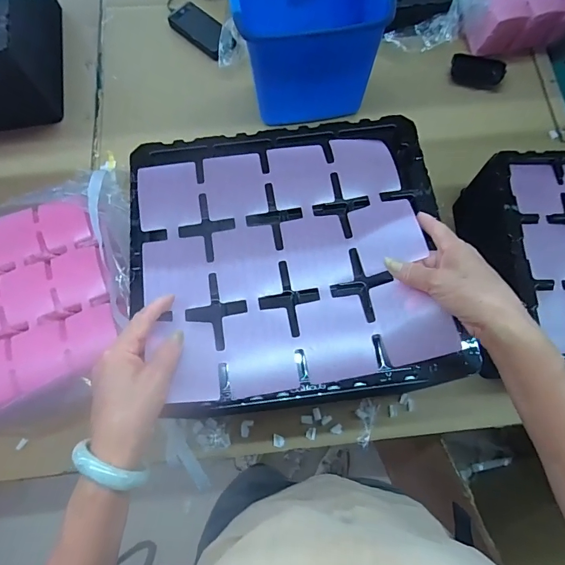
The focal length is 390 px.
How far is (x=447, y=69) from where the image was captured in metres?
0.86

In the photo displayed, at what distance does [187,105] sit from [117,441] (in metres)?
0.72

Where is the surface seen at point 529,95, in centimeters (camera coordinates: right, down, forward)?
(51.6, -39.1, 82.5)

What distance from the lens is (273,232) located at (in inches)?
18.51

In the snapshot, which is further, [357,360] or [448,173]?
[448,173]

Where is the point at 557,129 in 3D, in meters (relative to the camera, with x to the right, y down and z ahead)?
(0.564, -0.314, 0.809)

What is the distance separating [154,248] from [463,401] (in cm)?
52.3

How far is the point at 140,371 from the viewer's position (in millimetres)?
352

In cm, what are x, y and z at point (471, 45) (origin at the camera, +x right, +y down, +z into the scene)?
(41.0, -51.6, 85.7)

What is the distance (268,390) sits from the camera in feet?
1.35

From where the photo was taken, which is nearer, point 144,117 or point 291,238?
point 291,238

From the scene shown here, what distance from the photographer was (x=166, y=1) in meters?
0.94

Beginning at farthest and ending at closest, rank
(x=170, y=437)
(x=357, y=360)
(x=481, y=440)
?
(x=481, y=440), (x=170, y=437), (x=357, y=360)

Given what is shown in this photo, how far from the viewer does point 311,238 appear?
0.47 m

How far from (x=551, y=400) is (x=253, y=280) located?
0.986 feet

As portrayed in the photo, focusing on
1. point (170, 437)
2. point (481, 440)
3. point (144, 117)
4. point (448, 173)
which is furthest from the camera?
point (481, 440)

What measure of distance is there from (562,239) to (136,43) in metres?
0.95

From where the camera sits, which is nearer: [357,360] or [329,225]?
[357,360]

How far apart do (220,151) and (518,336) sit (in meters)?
0.39

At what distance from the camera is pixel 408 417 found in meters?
0.65

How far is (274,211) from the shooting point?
48.1cm

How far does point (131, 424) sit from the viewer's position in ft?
1.10

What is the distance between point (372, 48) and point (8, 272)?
70.5 centimetres
